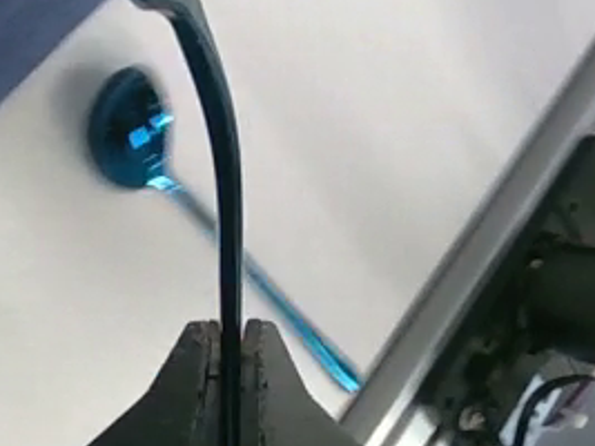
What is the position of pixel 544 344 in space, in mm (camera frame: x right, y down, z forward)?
(133, 66, 483)

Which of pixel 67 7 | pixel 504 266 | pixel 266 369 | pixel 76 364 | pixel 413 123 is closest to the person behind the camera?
pixel 266 369

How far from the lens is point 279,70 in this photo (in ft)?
1.180

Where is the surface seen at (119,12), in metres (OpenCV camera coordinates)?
(-0.063, -0.074, 0.303)

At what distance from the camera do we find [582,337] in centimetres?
45.5

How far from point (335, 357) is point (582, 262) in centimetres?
15.0

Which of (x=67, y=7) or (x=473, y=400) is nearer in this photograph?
(x=67, y=7)

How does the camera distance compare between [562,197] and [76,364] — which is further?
[562,197]

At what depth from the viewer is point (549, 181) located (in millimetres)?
502

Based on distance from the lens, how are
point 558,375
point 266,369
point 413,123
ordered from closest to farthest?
point 266,369
point 413,123
point 558,375

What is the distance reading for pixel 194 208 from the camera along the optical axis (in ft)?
1.109

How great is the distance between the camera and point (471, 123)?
1.496 ft

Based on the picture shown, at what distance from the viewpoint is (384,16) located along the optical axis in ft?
1.304

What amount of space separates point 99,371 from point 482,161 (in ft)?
0.793

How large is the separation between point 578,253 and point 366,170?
0.141 m

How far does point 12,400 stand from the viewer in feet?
0.976

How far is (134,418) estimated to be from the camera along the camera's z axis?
0.326ft

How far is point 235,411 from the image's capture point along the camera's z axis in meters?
0.104

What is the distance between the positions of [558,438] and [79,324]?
36.4 cm

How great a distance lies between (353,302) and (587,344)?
0.428 feet

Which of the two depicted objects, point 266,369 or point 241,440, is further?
point 266,369

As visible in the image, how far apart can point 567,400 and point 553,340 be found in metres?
0.102

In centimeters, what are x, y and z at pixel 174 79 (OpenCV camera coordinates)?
(-4.6, -5.4, 32.3)
